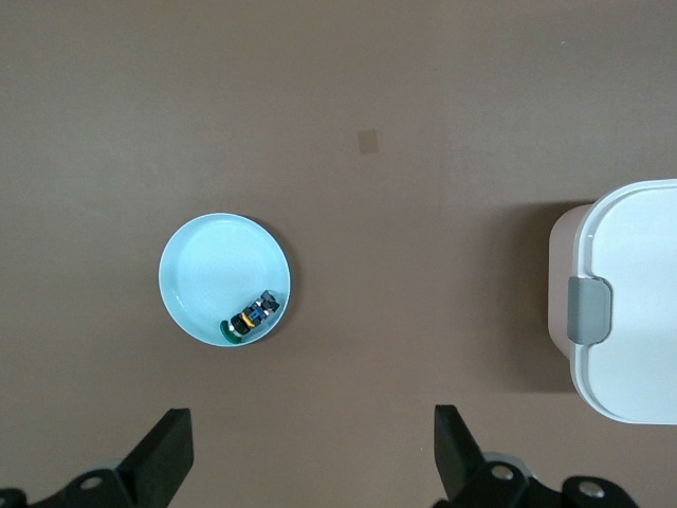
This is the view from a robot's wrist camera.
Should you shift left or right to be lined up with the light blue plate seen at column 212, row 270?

left

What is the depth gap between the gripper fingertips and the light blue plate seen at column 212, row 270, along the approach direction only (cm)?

41.4 centimetres

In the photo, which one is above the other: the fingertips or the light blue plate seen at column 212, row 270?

the light blue plate seen at column 212, row 270

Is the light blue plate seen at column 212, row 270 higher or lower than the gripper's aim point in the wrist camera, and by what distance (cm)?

up by 0.9 centimetres

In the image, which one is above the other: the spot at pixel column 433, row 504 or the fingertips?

the fingertips

